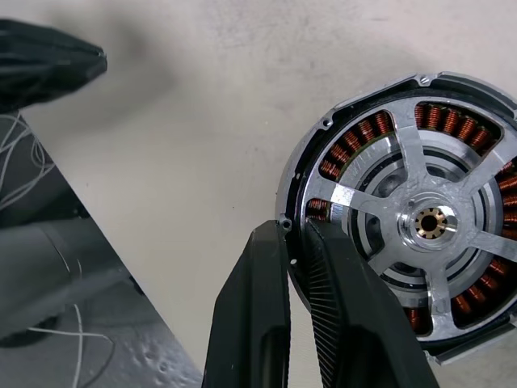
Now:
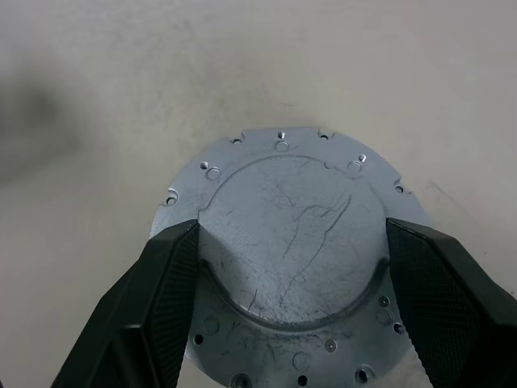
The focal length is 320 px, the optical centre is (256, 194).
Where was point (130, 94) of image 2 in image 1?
[210, 17]
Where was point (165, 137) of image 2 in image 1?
[250, 62]
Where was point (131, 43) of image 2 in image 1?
out of view
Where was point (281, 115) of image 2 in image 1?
[372, 33]
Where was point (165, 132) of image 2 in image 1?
[250, 56]
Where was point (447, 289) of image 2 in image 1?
on the gripper
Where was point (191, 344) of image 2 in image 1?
on the gripper
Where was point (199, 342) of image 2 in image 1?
on the gripper
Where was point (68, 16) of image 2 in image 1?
out of view
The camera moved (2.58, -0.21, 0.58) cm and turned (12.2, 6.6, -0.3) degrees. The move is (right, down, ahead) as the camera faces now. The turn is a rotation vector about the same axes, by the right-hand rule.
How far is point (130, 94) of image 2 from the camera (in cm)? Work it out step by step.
Match in image 1: (210, 17)
Lens distortion: small
Corrected for the turn = (210, 17) rotated by (-12.2, -6.6, 0.3) degrees = (178, 95)
Shift in x = 178 - 130 = 48 px
Pixels from centre = 178 - 256 = -78 px
Depth = (focal length * move right - pixels from centre * move ahead) / shift = (320 * 2.58 - (-78) * 0.58) / 48 = (825.6 - (-45.24)) / 48 = 870.84 / 48 = 18.1 cm
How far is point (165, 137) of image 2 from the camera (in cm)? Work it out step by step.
Match in image 1: (250, 62)
Lens distortion: small
Corrected for the turn = (250, 62) rotated by (-12.2, -6.6, 0.3) degrees = (215, 136)
Shift in x = 215 - 165 = 50 px
Pixels from centre = 215 - 256 = -41 px
Depth = (focal length * move right - pixels from centre * move ahead) / shift = (320 * 2.58 - (-41) * 0.58) / 50 = (825.6 - (-23.78)) / 50 = 849.38 / 50 = 17.0 cm
